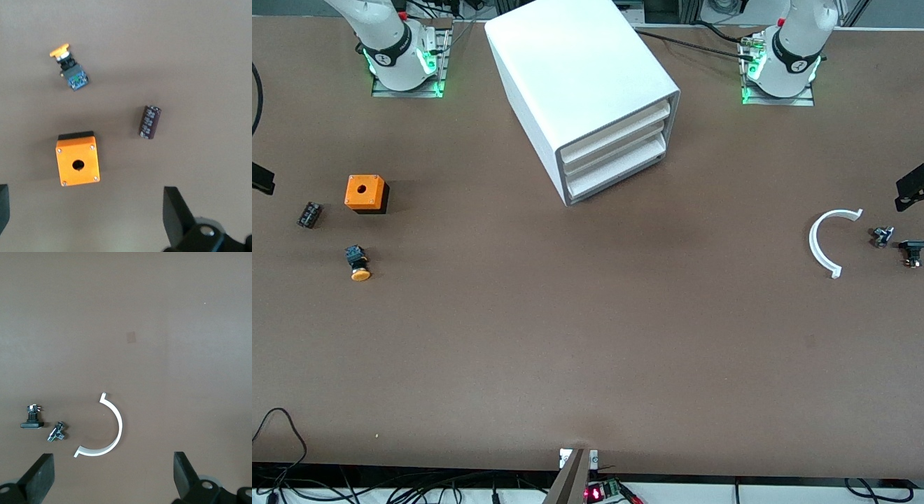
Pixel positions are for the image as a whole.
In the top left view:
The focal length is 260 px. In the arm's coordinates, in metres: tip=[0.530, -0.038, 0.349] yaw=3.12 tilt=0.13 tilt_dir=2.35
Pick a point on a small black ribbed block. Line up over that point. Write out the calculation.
Small black ribbed block: at (150, 120)
Spot straight below the gripper: (80, 90)
Error right in the image ≈ 0.131 m
Error up in the image ≈ -0.059 m
Image right, in the arm's axes = (cos(yaw), sin(yaw)) = (cos(3.12), sin(3.12)) = (-1.000, 0.022)
Image up, in the arm's axes = (-sin(yaw), cos(yaw)) = (-0.022, -1.000)
Move = error right × image right + error up × image up = 0.131 × (-1.000, 0.022) + (-0.059) × (-0.022, -1.000) = (-0.130, 0.062) m
Goal = tip + move = (0.530, -0.038) + (-0.130, 0.062) = (0.400, 0.024) m
Distance to move = √((-0.130)² + 0.062²) = 0.144 m
Lined up before moving (within 0.02 m)? 0.144 ≥ 0.02, so no
